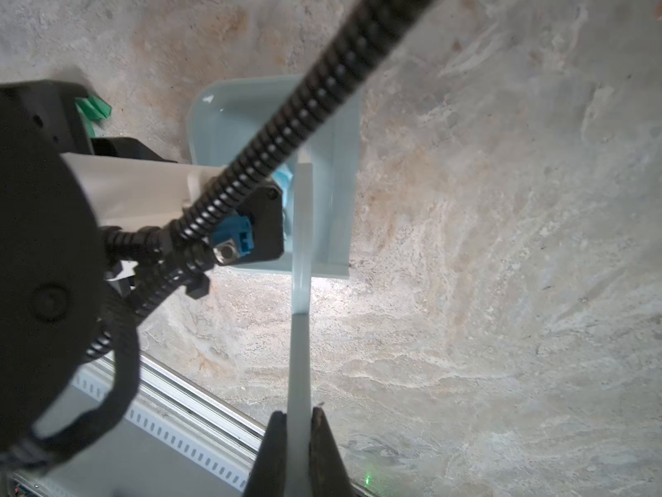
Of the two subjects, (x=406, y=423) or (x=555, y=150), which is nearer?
(x=555, y=150)

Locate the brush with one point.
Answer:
(301,344)

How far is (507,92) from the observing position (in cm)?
18.2

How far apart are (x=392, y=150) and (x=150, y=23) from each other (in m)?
0.188

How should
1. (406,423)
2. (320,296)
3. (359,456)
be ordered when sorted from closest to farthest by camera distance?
(320,296), (406,423), (359,456)

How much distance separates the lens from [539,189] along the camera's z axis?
0.641 feet

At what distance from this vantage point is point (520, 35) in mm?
173

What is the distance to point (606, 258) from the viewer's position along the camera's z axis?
0.203m

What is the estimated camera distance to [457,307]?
227mm

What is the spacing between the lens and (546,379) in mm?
236

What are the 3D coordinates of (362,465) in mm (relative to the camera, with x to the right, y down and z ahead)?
(34, 224, 300)

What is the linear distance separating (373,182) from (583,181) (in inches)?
4.67

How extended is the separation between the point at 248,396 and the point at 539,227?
0.294 m

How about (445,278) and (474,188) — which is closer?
(474,188)

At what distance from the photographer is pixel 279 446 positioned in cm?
6.8

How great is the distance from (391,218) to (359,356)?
121 millimetres

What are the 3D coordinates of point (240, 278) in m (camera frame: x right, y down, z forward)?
(-0.084, 0.027, 0.245)

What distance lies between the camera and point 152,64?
19.7 cm
